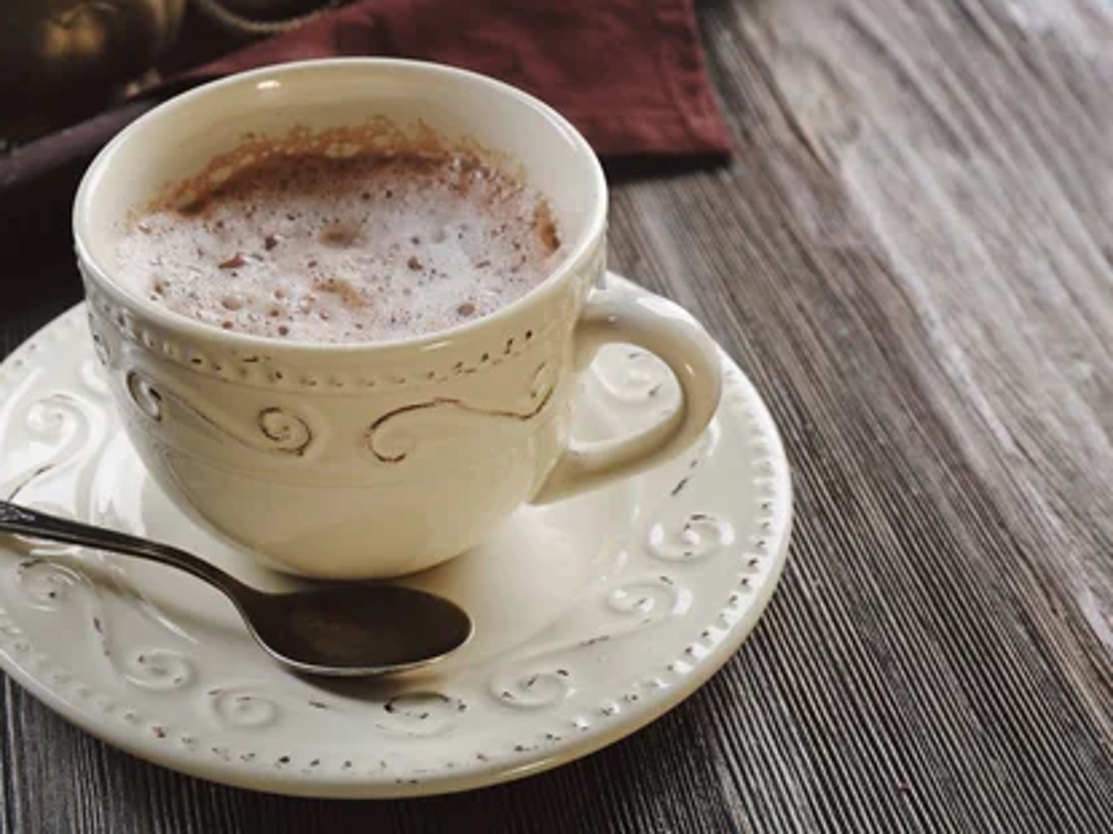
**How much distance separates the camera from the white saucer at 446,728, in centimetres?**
39.9 cm

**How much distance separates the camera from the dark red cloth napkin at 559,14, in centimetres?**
60.2 cm

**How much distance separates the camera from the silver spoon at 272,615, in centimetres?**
42.4 cm

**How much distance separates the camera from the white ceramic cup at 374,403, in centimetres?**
39.7 cm

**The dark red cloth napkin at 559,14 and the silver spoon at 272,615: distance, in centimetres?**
22.9 cm

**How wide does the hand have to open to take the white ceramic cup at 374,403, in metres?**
0.090 m

